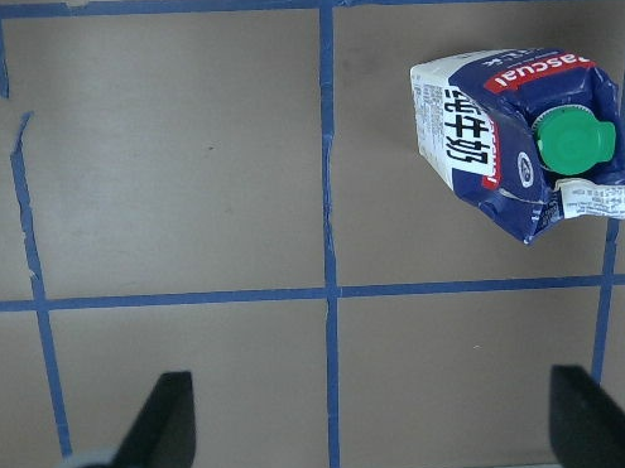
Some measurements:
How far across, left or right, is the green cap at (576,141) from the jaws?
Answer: Probably 10.5 cm right.
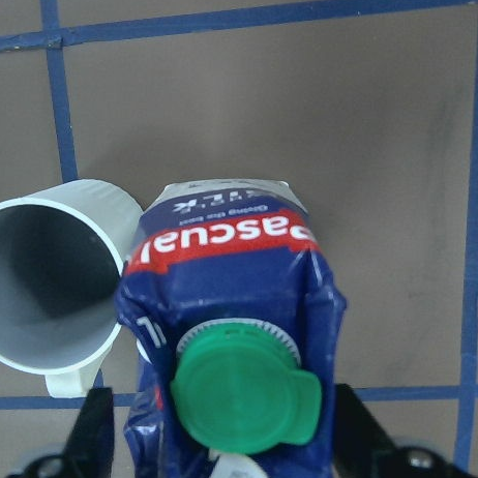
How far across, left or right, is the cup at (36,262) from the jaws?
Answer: Probably 10.3 cm left.
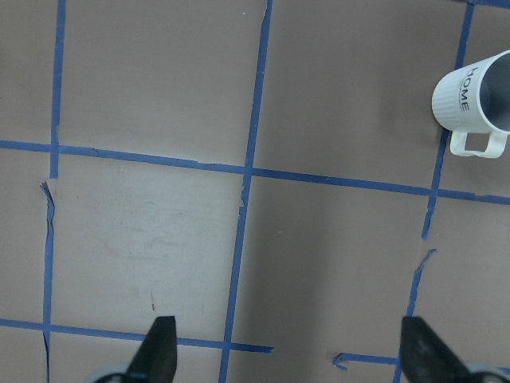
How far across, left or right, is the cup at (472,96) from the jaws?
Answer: Probably 20.3 cm right.
